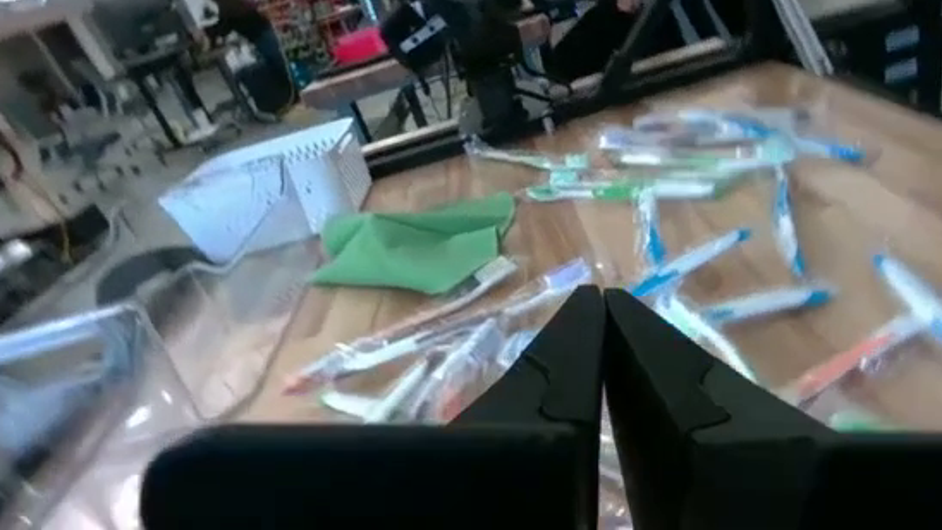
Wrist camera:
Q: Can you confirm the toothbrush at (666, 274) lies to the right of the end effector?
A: yes
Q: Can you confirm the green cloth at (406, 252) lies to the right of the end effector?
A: no
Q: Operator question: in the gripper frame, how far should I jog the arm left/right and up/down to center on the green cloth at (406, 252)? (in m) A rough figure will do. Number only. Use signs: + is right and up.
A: (-0.13, -0.13)
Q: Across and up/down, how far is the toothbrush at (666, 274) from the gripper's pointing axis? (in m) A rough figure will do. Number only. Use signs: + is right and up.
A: (0.06, -0.10)
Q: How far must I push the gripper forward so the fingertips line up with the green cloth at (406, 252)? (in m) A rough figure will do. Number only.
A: 0.33
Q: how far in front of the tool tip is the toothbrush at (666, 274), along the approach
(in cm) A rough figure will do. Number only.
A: 25
